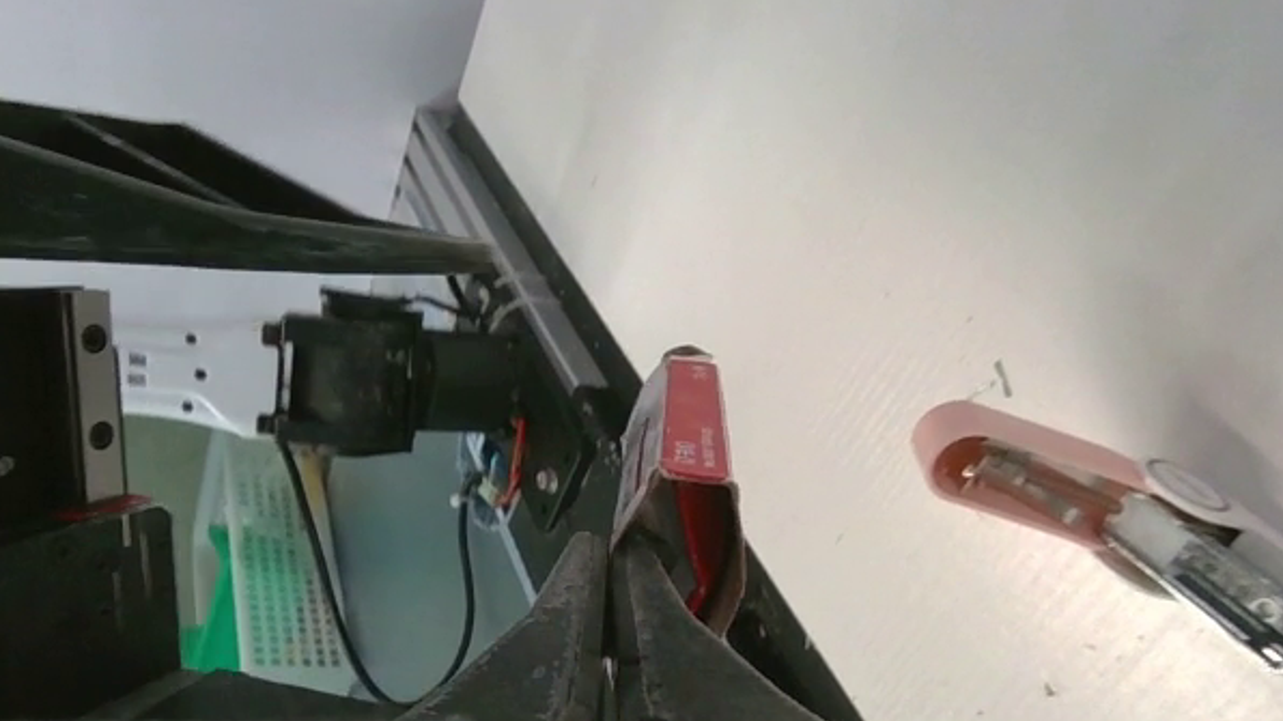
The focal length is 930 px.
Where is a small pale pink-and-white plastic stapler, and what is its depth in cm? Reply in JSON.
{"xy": [1133, 509], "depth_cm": 23.0}
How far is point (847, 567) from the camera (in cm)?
34.6
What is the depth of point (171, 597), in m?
0.202
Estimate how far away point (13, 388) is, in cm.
17.7
